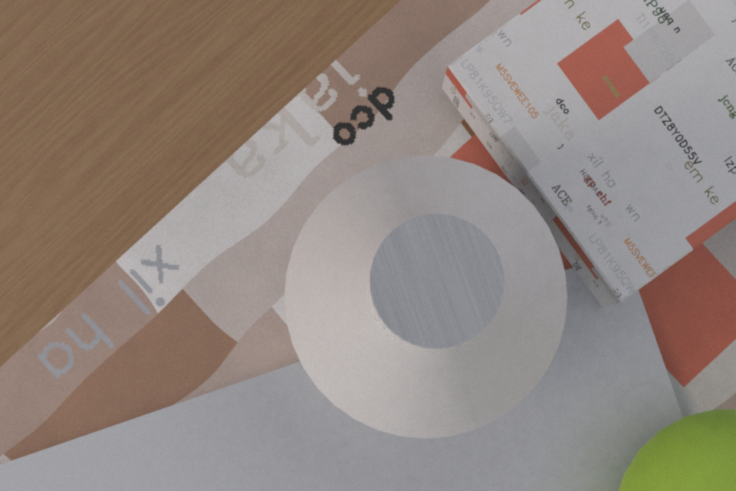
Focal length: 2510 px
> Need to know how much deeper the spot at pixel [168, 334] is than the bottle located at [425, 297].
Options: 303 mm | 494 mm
303 mm
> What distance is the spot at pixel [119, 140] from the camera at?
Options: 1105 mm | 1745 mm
1745 mm
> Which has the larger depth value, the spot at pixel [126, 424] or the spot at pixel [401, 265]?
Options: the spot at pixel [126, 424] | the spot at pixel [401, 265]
the spot at pixel [126, 424]
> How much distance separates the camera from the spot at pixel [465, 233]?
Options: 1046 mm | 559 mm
559 mm
